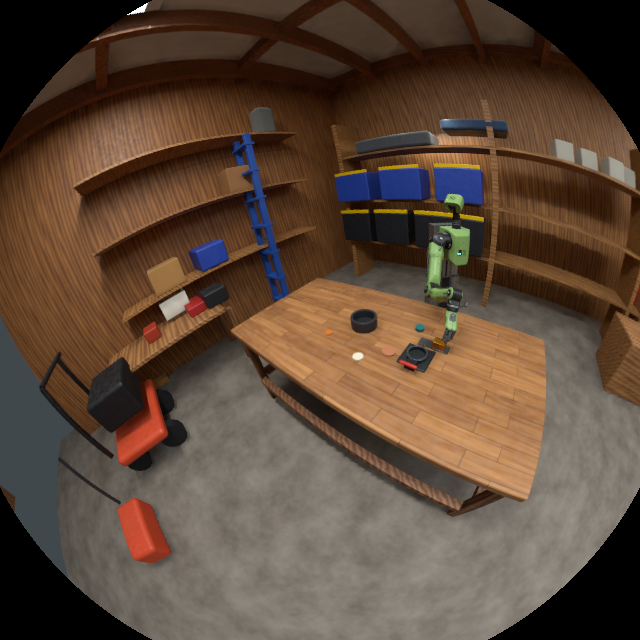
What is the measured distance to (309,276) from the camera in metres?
4.053

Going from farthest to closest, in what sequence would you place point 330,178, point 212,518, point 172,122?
point 330,178 → point 172,122 → point 212,518

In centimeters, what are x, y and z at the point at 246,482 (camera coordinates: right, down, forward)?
(-57.7, 127.5, 130.9)

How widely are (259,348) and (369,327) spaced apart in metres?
0.692

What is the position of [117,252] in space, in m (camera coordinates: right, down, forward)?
(-2.375, -0.792, 1.679)

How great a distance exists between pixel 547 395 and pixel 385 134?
4.594 m

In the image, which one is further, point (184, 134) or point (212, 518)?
point (184, 134)

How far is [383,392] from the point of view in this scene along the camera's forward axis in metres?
0.904

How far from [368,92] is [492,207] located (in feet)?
10.526

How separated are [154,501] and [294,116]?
5546 millimetres

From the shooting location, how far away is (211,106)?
1.702 m

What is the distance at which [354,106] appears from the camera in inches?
109.55

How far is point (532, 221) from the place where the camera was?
1963mm

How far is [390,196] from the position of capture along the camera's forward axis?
2620 mm

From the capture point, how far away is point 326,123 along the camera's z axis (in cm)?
310.4

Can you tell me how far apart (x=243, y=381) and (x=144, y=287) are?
5.652 ft

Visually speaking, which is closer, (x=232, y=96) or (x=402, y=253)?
(x=232, y=96)

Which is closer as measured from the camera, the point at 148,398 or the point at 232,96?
the point at 148,398

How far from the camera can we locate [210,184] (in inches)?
88.81

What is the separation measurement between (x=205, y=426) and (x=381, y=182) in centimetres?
372.1

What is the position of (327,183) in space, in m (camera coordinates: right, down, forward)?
(0.146, -2.651, 3.659)

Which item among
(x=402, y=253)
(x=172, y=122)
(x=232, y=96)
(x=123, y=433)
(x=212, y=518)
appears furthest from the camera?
(x=402, y=253)

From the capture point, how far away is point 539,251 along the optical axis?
2085 millimetres
